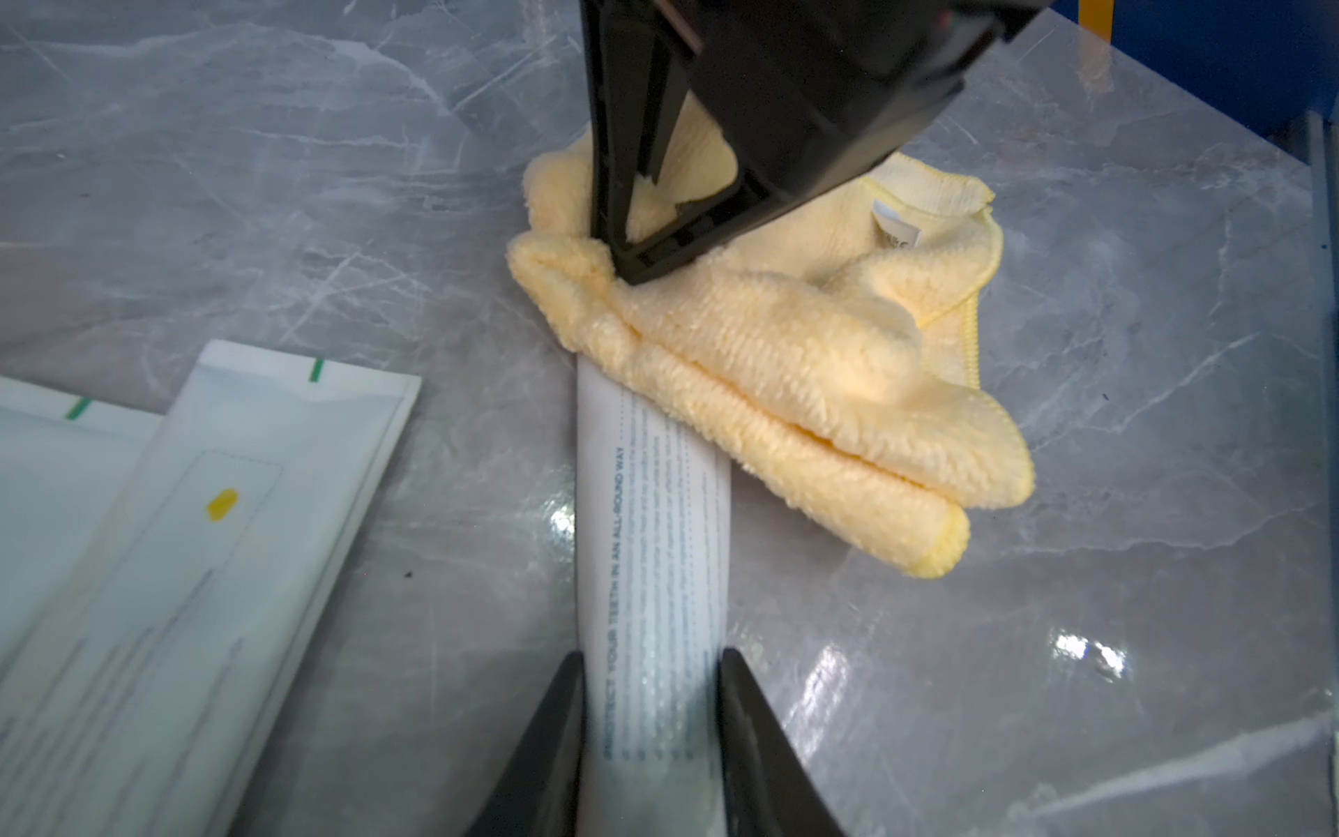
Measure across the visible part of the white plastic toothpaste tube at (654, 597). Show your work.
Real size ≈ 3.1 cm
Opposite edges: (577, 597), (726, 597)
Size in pixels = 726 - 577 = 149 px
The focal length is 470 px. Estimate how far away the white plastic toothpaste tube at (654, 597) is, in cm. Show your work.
Depth = focal length · real size / size in pixels = 470 · 3.1 / 149 = 9.8 cm
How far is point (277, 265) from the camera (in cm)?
12.5
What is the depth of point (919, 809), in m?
0.104
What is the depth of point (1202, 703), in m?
0.128
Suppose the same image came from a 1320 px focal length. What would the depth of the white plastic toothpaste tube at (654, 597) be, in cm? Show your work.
Depth = focal length · real size / size in pixels = 1320 · 3.1 / 149 = 27.5 cm
